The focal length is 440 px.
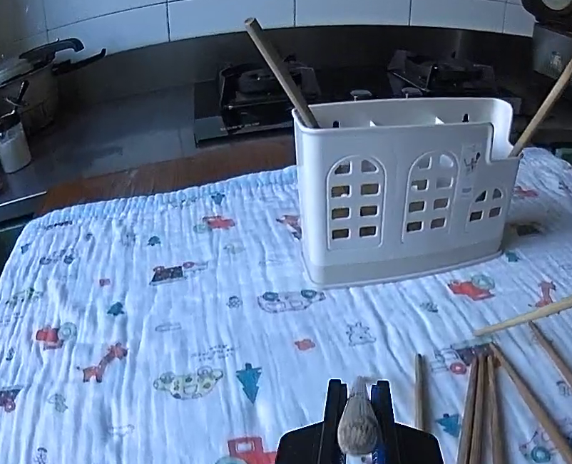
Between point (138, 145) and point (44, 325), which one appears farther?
point (138, 145)

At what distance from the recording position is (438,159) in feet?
1.041

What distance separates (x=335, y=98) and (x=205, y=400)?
74.4 cm

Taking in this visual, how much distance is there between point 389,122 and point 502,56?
111.3cm

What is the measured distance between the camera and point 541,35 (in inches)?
36.55

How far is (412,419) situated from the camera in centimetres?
25.6

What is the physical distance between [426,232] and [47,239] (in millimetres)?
428

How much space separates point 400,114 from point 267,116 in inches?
18.58

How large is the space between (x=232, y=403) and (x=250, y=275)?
0.455 feet

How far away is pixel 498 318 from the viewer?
1.044ft

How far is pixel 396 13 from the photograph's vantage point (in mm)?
1106

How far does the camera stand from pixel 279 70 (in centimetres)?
27.0

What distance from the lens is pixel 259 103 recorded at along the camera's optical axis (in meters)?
0.858

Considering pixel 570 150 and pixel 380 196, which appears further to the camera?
pixel 570 150

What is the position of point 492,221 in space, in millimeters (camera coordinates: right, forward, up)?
(185, 368, 13)

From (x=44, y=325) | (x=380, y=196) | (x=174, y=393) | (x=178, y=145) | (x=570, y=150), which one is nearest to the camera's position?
(x=174, y=393)

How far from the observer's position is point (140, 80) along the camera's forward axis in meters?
1.055

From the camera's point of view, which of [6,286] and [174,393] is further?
[6,286]

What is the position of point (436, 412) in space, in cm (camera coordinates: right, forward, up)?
(9.6, 25.7, -11.7)

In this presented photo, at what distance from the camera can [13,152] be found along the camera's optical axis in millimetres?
722

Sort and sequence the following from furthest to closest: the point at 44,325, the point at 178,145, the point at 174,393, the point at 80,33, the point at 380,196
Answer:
1. the point at 80,33
2. the point at 178,145
3. the point at 44,325
4. the point at 380,196
5. the point at 174,393

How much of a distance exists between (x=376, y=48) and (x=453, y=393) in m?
1.071

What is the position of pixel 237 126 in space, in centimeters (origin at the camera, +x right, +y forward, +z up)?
(-8.9, 76.3, 18.7)
